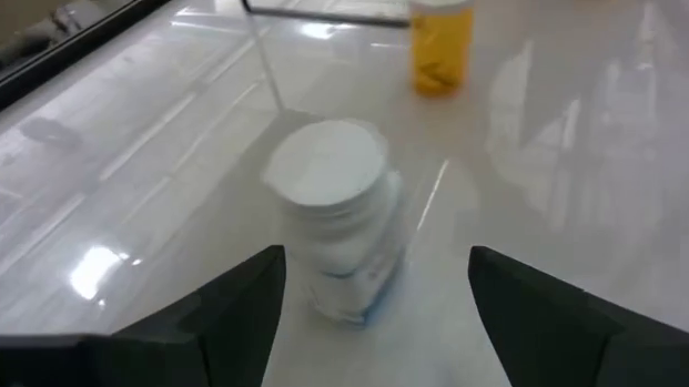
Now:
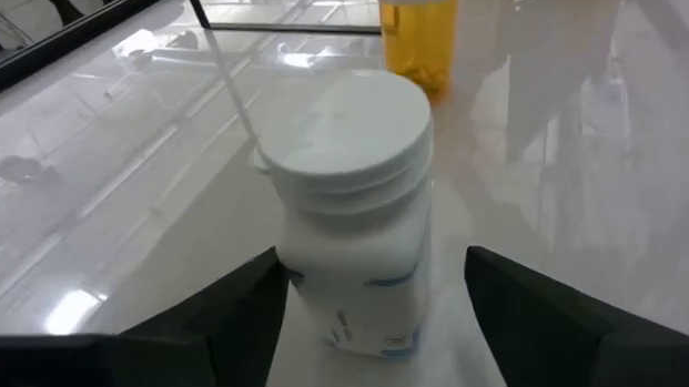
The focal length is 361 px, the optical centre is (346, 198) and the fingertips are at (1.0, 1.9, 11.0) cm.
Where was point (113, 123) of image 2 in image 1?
[133, 88]
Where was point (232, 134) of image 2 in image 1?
[249, 105]
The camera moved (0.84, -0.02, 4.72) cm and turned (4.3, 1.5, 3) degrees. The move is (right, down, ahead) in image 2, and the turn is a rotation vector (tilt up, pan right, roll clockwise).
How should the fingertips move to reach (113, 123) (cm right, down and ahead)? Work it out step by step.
In image 1: (133, 88)
Lens distortion: small
Corrected for the turn = (133, 88) rotated by (-4.3, -1.5, -3) degrees = (119, 127)
Disparity in x = 119 − 113 = 6 px, too small to triangulate
Depth ≈ 26.4 cm
Right of the camera ≈ -17.2 cm
Down from the camera ≈ -5.6 cm
Offset = (right, down, depth) − fingertips = (-17.2, -5.6, 26.4) − (1.0, 1.9, 11.0) = (-18.2, -7.5, 15.4) cm
If I closed now, would that point be between the fingertips? no
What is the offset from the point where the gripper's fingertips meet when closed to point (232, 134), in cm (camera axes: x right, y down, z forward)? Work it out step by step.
In image 1: (249, 105)
Lens distortion: small
Corrected for the turn = (249, 105) rotated by (-4.3, -1.5, -3) degrees = (236, 138)
Disparity in x = 236 − 232 = 4 px, too small to triangulate
Depth ≈ 23.3 cm
Right of the camera = (x − centre x) × depth ÷ focal length = (232 − 346) × 23.3 ÷ 361 = -7.4 cm
Down from the camera = (y − centre y) × depth ÷ focal length = (134 − 198) × 23.3 ÷ 361 = -4.1 cm
Offset = (right, down, depth) − fingertips = (-7.4, -4.1, 23.3) − (1.0, 1.9, 11.0) = (-8.4, -6.0, 12.3) cm
If I closed now, would that point be between the fingertips? no
